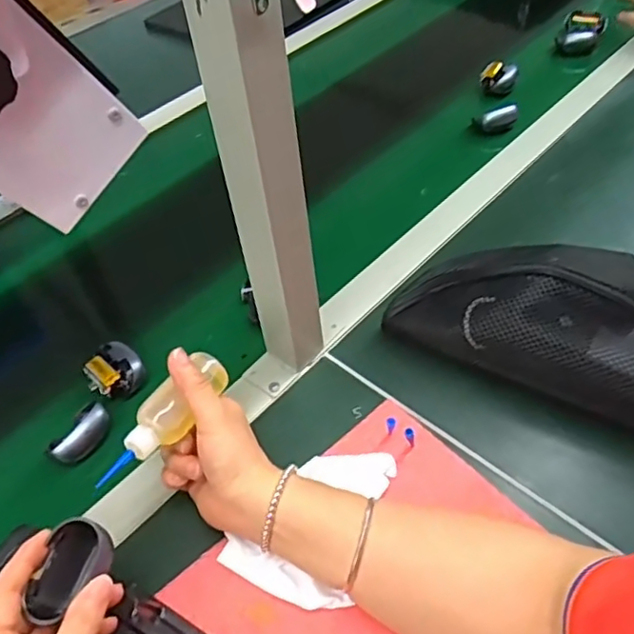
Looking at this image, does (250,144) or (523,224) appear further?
(523,224)

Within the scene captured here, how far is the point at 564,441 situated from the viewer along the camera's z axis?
1.539ft

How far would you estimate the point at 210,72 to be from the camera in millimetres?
344

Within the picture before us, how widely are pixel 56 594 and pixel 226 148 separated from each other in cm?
28.5

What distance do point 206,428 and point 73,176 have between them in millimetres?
180

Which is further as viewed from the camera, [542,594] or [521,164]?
[521,164]

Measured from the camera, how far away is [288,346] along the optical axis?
51.2cm

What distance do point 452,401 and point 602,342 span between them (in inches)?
4.77

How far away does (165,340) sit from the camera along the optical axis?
22.30 inches

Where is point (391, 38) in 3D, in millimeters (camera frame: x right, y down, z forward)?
(169, -629, 1380)

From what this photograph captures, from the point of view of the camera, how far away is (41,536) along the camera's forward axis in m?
0.367

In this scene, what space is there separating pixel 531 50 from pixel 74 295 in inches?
28.56

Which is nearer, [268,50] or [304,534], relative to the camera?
[268,50]

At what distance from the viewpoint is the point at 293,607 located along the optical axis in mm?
401

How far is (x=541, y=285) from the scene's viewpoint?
0.474 meters

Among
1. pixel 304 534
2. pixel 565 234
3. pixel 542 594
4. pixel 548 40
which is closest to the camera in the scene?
pixel 542 594

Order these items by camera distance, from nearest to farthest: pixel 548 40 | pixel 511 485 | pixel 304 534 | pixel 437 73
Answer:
pixel 304 534 < pixel 511 485 < pixel 548 40 < pixel 437 73

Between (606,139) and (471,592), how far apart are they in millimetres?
520

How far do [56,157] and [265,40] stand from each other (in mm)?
138

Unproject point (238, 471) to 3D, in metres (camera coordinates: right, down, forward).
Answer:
(-0.051, 0.101, 0.399)

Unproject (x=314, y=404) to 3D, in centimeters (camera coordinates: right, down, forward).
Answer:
(-0.2, 7.5, 52.3)

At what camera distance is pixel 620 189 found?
2.068 ft

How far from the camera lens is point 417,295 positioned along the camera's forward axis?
20.98 inches
